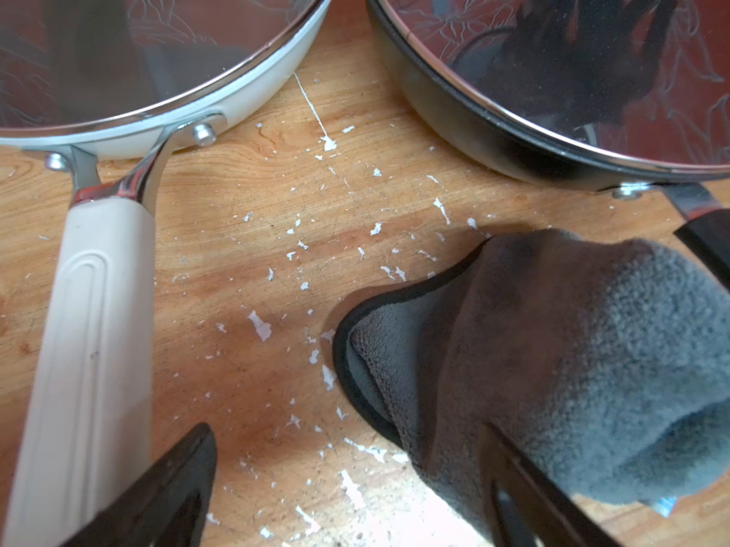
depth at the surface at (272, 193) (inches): 9
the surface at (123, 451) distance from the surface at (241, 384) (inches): 4
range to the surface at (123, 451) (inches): 3
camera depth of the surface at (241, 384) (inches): 7
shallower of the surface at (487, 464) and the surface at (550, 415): surface at (487, 464)
